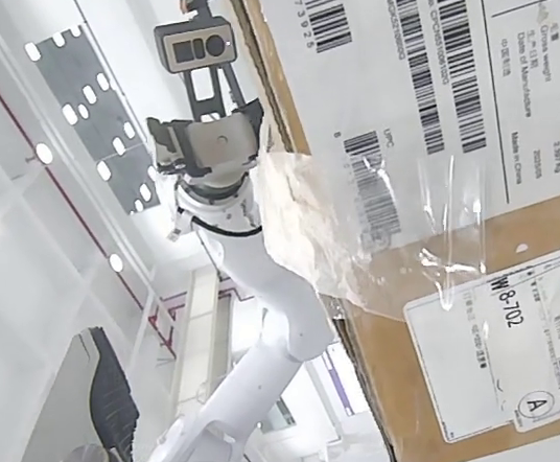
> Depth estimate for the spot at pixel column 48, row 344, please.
201 in.
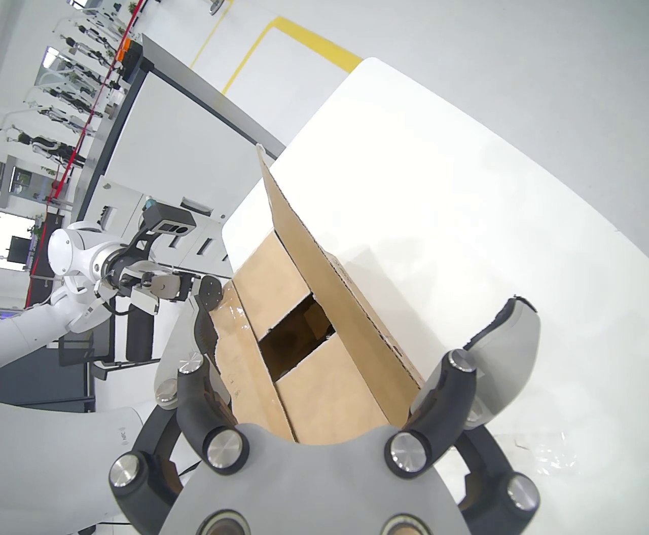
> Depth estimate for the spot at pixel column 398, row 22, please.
47 in.
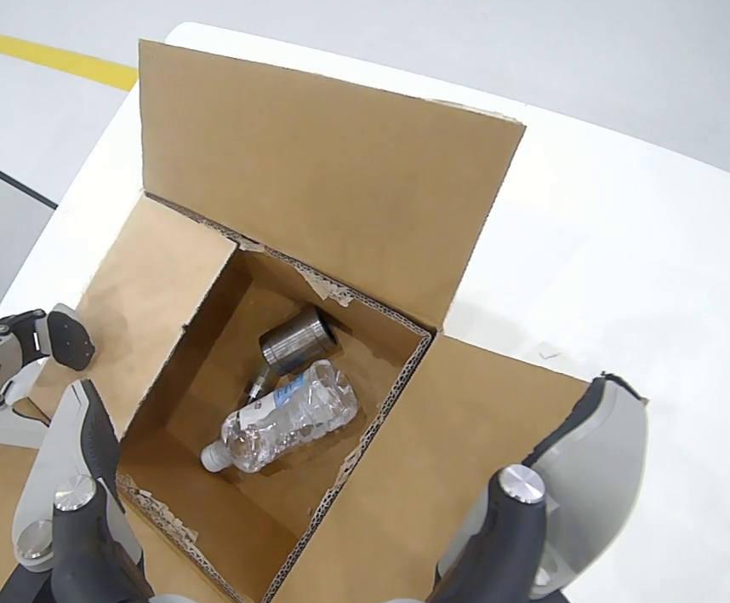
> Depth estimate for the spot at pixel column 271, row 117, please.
11 in.
